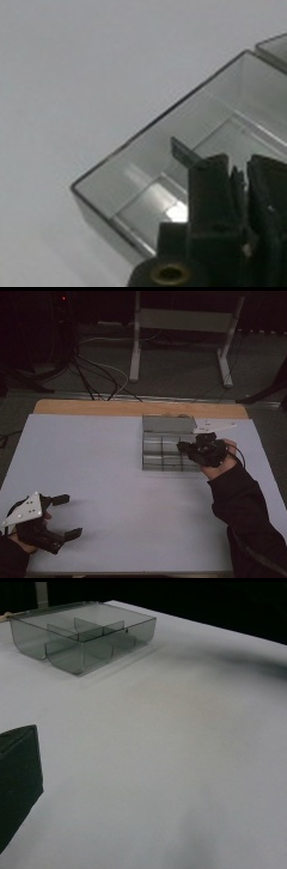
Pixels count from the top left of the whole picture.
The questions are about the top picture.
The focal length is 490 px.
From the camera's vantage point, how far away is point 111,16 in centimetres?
36.3

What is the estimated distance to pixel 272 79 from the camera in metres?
0.262

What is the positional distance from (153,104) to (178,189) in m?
0.067

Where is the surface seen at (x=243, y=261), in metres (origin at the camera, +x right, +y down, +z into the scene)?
(0.016, 0.019, 0.077)

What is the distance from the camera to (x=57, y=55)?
0.342m

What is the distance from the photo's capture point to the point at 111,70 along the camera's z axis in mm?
328

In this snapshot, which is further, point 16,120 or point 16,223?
point 16,120

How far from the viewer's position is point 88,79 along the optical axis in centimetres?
32.5

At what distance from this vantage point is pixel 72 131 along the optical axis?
0.983 ft

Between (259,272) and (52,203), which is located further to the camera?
(52,203)

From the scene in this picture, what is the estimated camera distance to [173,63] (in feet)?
1.073

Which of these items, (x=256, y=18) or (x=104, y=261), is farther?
(x=256, y=18)

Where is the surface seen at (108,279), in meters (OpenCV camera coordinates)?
(-0.017, 0.067, 0.239)

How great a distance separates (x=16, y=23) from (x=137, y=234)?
0.198 metres

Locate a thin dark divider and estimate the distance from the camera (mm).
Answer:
(185, 151), 254 mm

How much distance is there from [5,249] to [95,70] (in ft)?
0.436

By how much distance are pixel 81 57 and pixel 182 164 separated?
11.9cm

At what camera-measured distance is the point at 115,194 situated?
24.7cm
